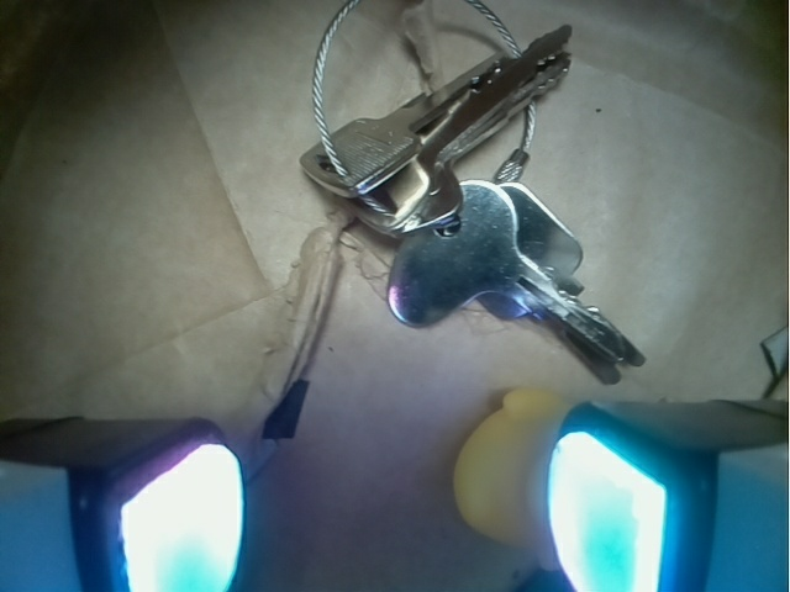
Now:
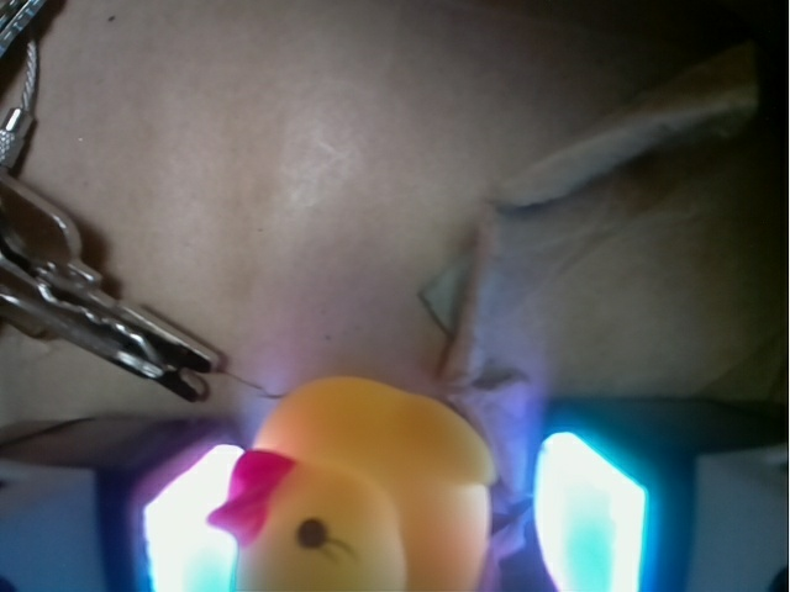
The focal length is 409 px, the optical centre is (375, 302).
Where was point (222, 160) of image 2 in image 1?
[661, 228]
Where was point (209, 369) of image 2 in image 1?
[641, 364]
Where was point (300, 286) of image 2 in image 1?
[693, 322]
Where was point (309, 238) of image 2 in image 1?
[705, 292]
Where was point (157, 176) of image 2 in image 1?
[615, 227]
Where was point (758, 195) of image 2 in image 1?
out of view
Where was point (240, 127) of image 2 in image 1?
[676, 209]
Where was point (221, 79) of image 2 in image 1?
[669, 174]
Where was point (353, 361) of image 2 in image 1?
[714, 380]
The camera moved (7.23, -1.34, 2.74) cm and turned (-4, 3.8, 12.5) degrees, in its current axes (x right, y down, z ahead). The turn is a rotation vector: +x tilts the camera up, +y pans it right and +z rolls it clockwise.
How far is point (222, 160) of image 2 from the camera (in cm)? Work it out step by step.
Same point in image 1: (661, 228)
Lens distortion: too large to triangulate
Depth by eye ≈ 5.8 cm
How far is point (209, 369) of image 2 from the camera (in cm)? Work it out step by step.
Same point in image 1: (641, 364)
Lens distortion: too large to triangulate
Depth by eye ≈ 5.7 cm
